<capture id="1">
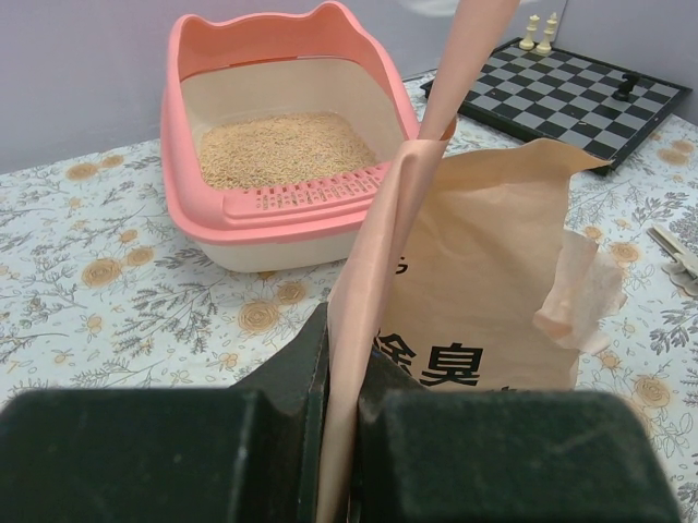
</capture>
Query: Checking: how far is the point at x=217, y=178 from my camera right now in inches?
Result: 20.9 in.
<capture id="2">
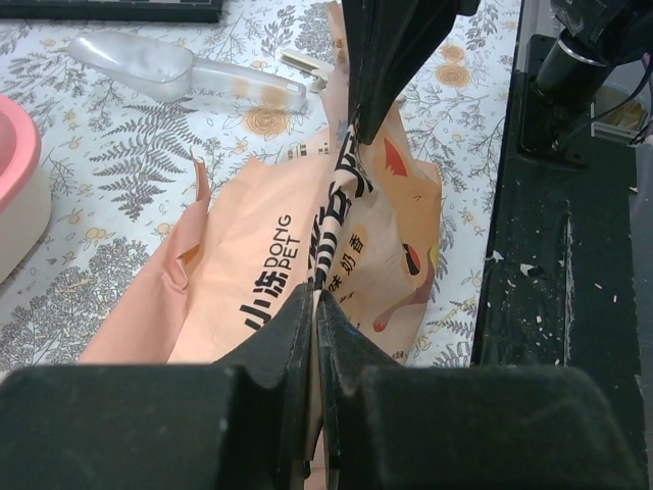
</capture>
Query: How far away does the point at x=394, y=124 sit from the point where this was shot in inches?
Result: 9.7 in.
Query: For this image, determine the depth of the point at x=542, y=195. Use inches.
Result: 14.9 in.
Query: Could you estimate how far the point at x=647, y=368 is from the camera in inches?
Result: 11.8 in.
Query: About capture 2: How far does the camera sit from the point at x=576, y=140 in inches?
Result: 15.9 in.
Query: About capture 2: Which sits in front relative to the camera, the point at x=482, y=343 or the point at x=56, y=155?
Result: The point at x=482, y=343.
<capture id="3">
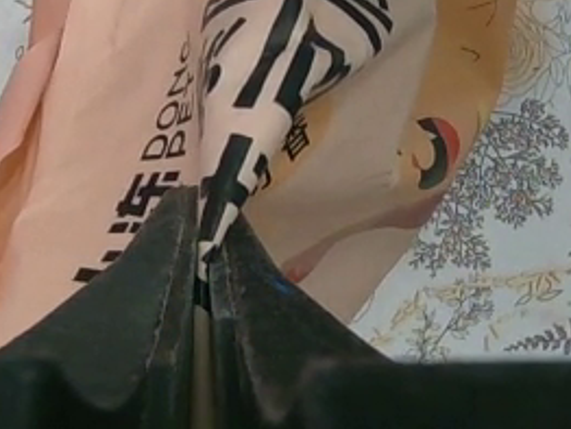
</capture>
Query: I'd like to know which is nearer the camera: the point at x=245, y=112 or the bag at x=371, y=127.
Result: The point at x=245, y=112.
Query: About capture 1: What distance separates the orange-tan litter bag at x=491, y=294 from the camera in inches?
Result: 5.6 in.
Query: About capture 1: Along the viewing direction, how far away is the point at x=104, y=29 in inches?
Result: 21.0 in.
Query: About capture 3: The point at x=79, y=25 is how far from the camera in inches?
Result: 8.5 in.
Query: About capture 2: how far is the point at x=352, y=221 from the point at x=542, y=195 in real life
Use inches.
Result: 11.5 in.
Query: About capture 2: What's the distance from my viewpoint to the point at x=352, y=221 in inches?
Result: 6.5 in.
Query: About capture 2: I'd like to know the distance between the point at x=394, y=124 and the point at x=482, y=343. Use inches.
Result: 7.1 in.
